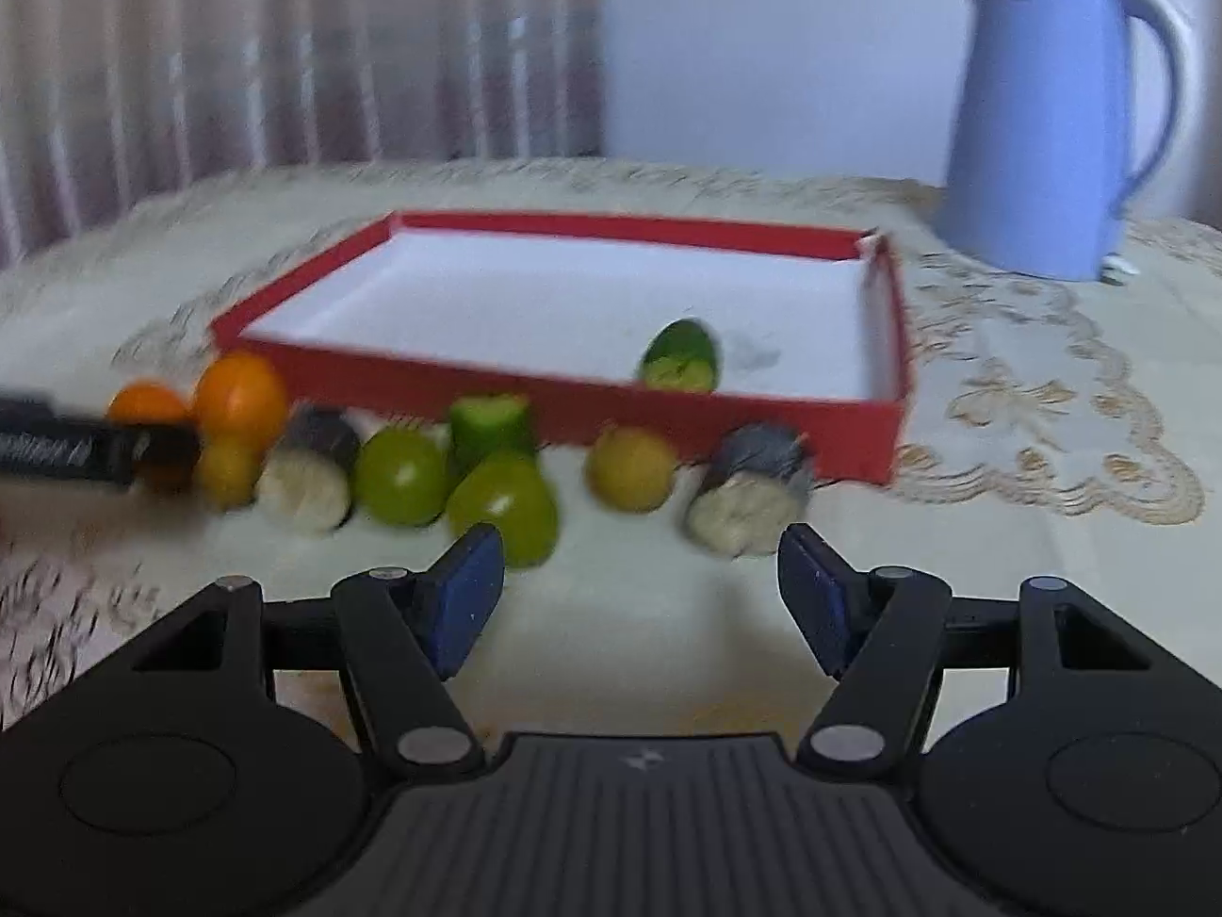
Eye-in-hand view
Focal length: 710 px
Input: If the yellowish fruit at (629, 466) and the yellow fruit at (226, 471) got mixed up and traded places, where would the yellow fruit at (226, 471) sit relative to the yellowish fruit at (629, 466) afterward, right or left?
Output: Right
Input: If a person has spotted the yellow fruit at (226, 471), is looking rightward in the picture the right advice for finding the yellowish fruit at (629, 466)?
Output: Yes
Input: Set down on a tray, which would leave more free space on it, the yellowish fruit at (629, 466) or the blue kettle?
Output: The yellowish fruit
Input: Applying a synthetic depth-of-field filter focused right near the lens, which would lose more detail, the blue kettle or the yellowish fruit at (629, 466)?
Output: The blue kettle
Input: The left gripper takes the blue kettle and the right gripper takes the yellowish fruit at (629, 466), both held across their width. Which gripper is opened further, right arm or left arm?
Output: Left arm
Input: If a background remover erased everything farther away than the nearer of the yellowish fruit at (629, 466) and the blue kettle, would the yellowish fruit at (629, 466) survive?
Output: Yes
